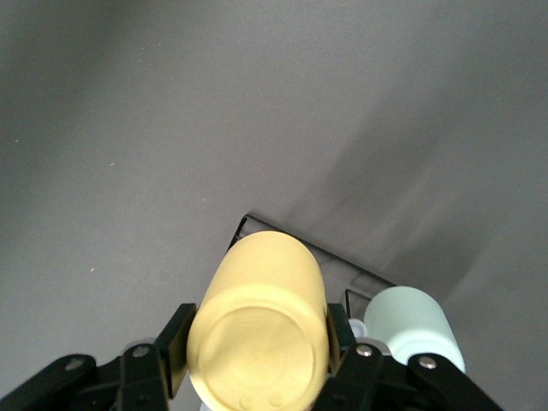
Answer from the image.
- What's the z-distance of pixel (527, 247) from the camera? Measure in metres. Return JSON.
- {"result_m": 0.376}
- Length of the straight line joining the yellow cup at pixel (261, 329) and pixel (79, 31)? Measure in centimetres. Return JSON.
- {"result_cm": 38.4}
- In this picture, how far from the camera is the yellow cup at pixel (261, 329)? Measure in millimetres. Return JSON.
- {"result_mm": 129}
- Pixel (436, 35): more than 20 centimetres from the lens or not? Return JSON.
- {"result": true}
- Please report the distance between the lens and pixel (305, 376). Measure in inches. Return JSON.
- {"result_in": 5.1}
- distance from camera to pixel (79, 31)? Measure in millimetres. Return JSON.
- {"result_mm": 351}
